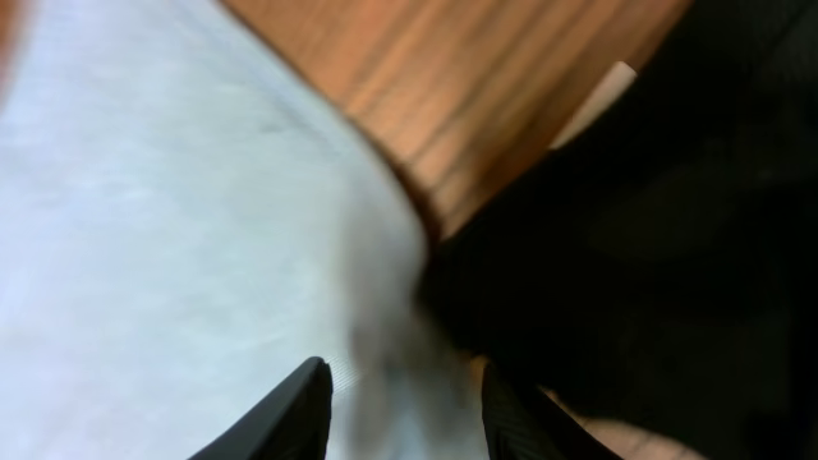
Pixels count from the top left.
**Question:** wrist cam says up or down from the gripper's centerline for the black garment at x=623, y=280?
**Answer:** Shift up.

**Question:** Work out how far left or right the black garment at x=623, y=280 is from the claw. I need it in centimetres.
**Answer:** Should be 5.5 centimeters to the right.

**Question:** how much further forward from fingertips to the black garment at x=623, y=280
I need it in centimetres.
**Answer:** Roughly 1.7 centimeters.

